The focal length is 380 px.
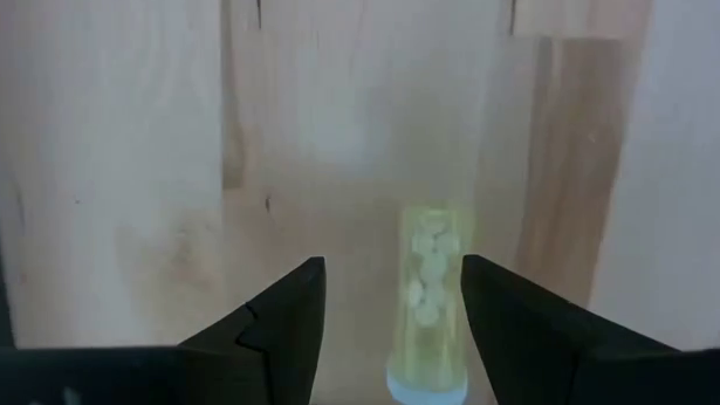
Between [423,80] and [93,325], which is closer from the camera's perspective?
[423,80]

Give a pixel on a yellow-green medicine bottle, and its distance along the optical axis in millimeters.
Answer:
(431, 308), 131 millimeters

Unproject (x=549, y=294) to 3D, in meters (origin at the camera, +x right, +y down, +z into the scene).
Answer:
(0.039, 0.019, 0.078)

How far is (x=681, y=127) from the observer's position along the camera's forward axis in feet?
0.375

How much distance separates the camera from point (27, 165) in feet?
0.462

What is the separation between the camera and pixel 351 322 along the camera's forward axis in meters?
0.139

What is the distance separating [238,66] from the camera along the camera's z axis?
125 millimetres

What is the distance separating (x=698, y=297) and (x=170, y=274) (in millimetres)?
185

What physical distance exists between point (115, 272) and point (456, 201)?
132 mm

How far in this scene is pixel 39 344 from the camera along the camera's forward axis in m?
0.157

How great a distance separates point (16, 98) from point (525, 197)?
18.2 centimetres

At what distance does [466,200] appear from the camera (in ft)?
0.413

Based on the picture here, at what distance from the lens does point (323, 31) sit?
12.0cm

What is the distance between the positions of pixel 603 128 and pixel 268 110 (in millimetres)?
107

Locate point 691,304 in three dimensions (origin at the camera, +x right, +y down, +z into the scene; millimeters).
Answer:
(110, 34, 124)

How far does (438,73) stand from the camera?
0.119 metres

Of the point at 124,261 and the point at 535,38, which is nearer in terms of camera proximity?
the point at 535,38
